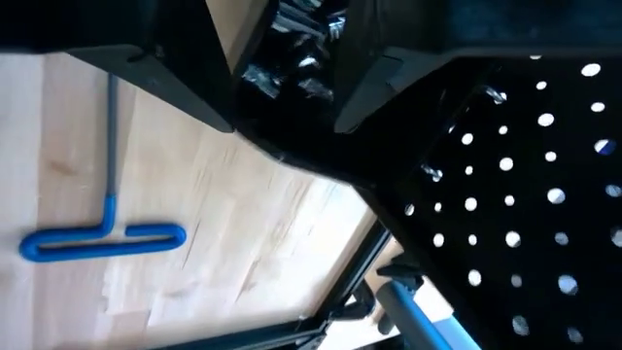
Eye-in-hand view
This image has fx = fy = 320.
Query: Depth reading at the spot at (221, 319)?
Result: Approximately 0.368 metres.
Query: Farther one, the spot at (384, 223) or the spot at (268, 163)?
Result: The spot at (268, 163).
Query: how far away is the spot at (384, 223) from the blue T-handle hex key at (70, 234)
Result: Approximately 0.214 metres.
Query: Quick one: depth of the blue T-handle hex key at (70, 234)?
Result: Approximately 0.217 metres.
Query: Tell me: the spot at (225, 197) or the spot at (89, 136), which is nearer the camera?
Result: The spot at (89, 136).
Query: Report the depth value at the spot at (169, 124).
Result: Approximately 0.209 metres.
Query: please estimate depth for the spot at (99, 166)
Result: Approximately 0.204 metres.
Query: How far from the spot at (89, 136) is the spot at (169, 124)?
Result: Approximately 0.046 metres.
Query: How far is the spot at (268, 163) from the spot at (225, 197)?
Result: Approximately 0.046 metres.
